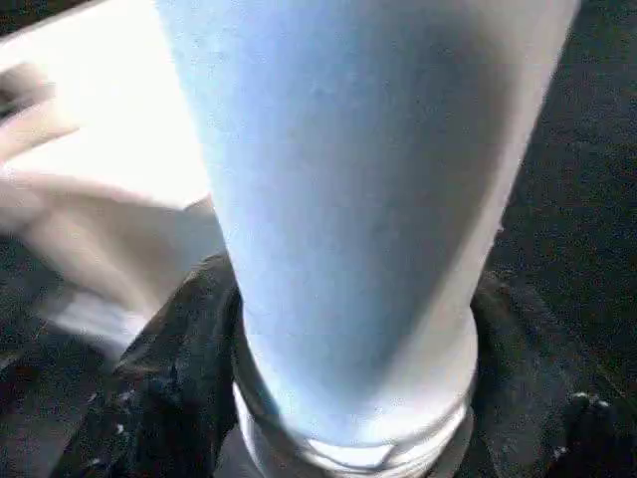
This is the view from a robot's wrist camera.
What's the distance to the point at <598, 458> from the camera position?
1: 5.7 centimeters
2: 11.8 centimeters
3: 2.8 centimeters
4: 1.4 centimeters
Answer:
1
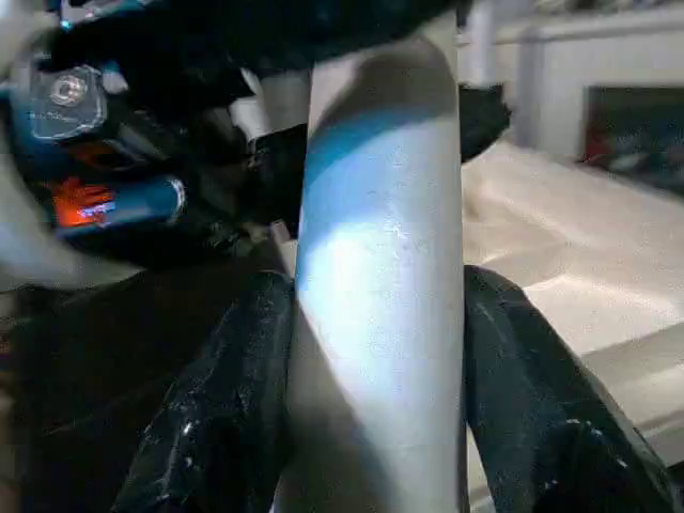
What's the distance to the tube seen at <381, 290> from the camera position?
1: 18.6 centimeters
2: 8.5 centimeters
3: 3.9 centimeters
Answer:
2
